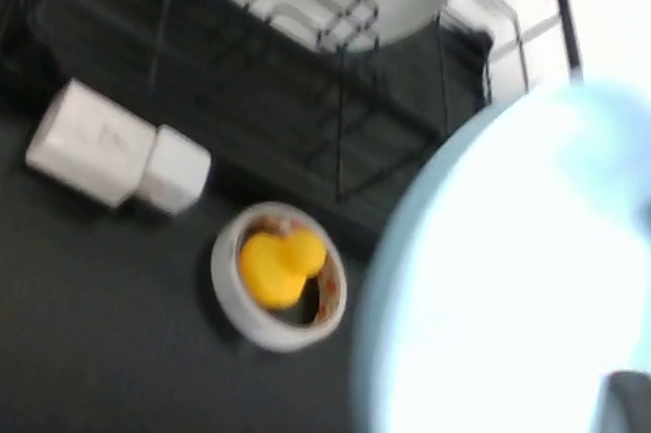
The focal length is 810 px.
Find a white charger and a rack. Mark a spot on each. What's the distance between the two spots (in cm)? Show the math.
White charger: at (90, 145), depth ≈ 44.2 cm
Rack: at (306, 119), depth ≈ 60.7 cm
Difference across the image ≈ 10.4 cm
Depth difference = 60.7 - 44.2 = 16.5 cm
Distance = √(difference across the image² + depth difference²) = √(10.4² + 16.5²) = 19.5 cm
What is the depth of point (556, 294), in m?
0.35
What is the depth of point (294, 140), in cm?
58.6
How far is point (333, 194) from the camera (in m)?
0.58
